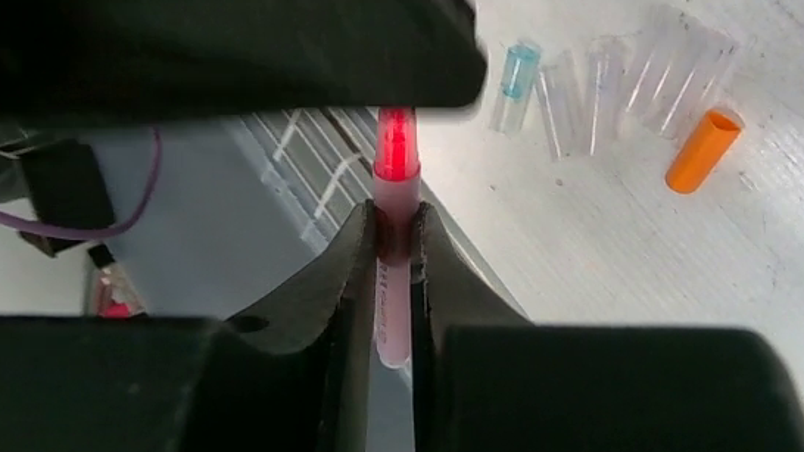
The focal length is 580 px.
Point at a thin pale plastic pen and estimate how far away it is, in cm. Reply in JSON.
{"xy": [398, 155], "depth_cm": 12.9}
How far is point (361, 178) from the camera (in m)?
0.36
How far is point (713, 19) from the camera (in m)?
0.19
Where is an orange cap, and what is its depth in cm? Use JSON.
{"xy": [719, 128], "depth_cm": 19.4}
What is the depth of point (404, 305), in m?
0.15
